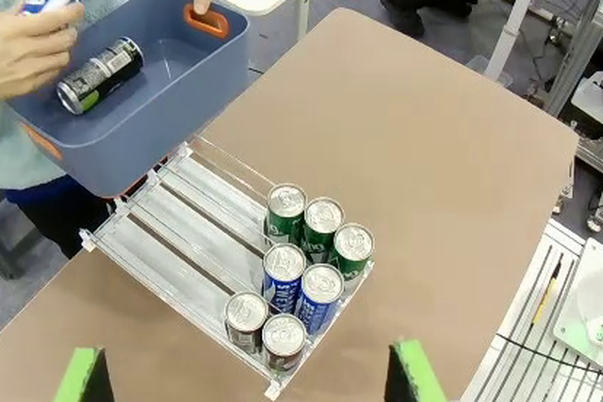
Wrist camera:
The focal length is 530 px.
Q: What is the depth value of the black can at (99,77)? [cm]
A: approx. 64.3 cm
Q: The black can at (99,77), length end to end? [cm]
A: approx. 12.5 cm
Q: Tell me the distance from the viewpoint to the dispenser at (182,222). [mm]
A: approx. 821 mm
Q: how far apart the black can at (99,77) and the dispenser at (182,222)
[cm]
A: approx. 27.6 cm
